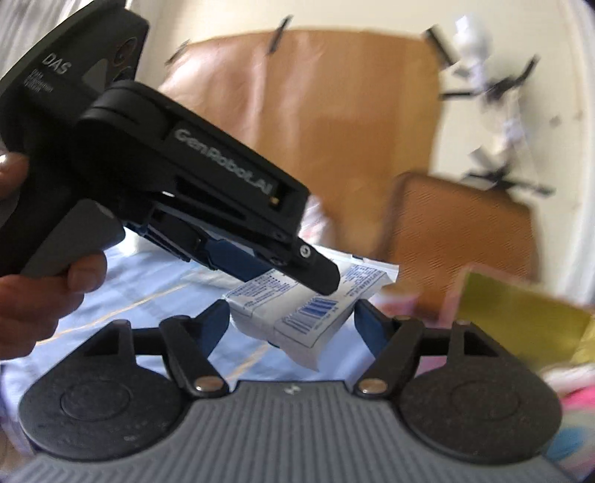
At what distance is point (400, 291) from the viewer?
0.319m

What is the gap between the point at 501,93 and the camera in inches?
15.46

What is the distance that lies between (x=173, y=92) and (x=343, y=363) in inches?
33.50

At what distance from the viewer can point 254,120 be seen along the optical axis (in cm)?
65.2

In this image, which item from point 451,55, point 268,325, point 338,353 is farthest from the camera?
point 451,55

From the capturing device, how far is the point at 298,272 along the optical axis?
0.126 metres

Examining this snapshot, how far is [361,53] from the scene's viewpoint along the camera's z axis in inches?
20.37

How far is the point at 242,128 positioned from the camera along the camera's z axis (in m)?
0.668

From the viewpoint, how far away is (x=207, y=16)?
64.4 centimetres

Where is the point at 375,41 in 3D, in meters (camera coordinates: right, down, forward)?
(0.194, -0.458, 0.497)

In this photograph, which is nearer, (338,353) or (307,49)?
(338,353)

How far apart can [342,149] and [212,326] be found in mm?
558

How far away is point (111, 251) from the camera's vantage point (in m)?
0.432

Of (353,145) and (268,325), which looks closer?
(268,325)

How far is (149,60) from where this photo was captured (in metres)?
0.740

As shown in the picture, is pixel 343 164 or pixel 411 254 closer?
pixel 411 254

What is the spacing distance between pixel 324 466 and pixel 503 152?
0.656 meters

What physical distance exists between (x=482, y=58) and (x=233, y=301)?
59.4cm

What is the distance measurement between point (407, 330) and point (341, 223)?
1.805ft

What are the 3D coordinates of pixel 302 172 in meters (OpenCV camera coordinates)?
(0.027, -0.161, 0.635)

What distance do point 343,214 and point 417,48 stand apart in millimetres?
435

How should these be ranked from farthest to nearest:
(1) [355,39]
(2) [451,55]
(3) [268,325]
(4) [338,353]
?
(1) [355,39]
(2) [451,55]
(4) [338,353]
(3) [268,325]

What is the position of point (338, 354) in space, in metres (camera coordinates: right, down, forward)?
(0.050, 0.118, 0.273)
